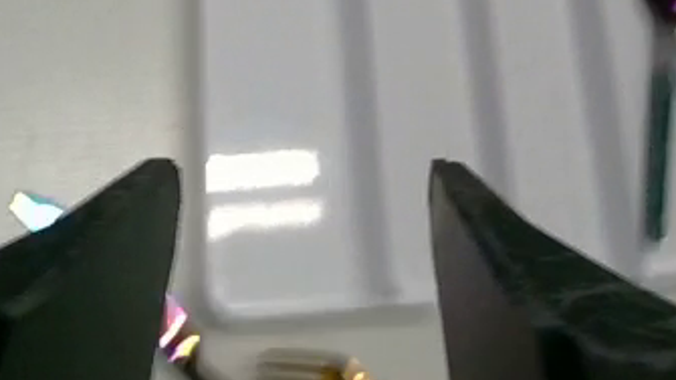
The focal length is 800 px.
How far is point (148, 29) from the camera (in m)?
0.43
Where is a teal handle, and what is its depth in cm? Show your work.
Pixel: (660, 79)
Edges: (651, 239), (663, 67)
Span in pixels = √((663 − 651)² + (239 − 67)²) = 172 px
Real span ≈ 11.4 cm
Depth = focal length × real span / span in pixels = 800 × 11.4 / 172 = 53.0 cm
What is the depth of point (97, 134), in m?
0.41
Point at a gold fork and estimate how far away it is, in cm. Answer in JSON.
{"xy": [325, 378], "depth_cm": 41.3}
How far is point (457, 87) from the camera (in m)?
0.47
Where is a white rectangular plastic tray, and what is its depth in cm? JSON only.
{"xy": [418, 1], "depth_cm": 48.1}
